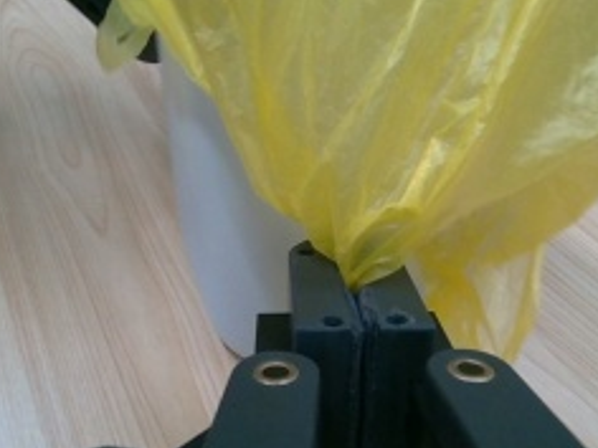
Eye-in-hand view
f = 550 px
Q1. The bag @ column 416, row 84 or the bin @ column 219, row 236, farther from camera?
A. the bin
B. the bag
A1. A

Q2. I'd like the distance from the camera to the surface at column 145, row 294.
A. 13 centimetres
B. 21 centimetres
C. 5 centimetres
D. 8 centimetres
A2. B

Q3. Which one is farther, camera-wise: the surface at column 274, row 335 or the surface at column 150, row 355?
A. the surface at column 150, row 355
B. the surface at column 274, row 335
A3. A

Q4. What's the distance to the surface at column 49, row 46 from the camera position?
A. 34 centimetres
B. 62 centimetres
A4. A

